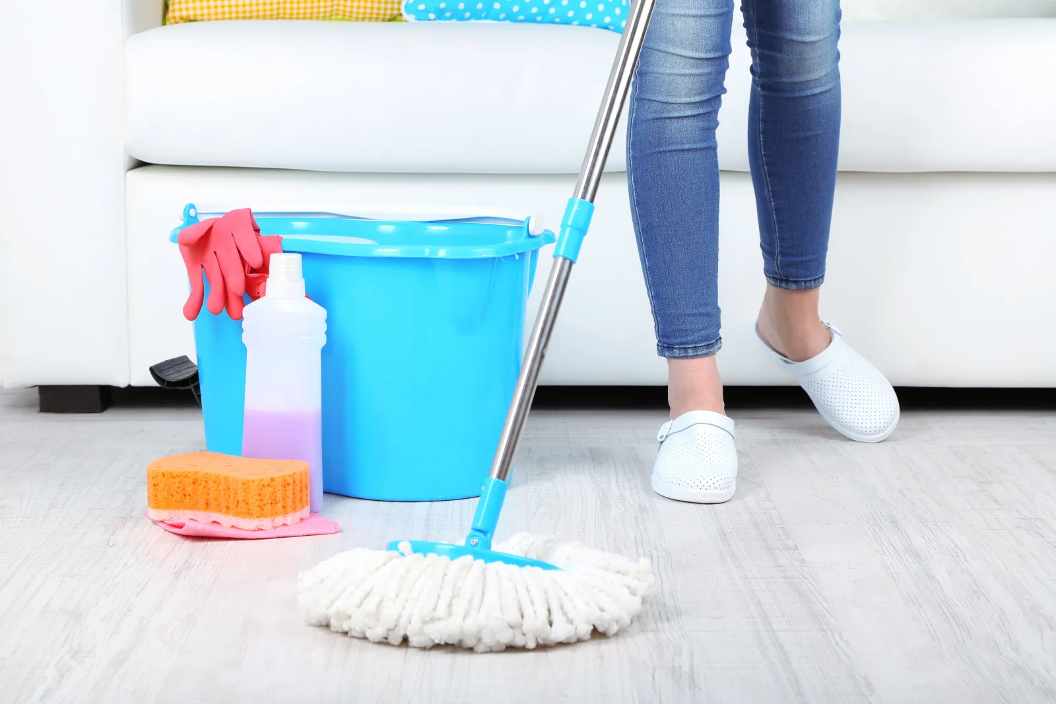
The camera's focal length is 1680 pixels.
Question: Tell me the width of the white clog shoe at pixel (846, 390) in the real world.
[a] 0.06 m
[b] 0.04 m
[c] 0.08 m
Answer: c

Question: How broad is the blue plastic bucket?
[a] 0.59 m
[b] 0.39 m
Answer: b

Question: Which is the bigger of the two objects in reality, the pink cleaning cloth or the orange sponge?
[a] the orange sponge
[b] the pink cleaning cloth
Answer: b

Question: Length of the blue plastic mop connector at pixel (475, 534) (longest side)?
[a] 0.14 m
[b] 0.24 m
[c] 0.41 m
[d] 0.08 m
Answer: a

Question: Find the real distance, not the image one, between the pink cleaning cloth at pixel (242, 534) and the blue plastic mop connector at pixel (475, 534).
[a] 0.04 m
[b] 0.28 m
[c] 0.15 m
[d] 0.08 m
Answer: b

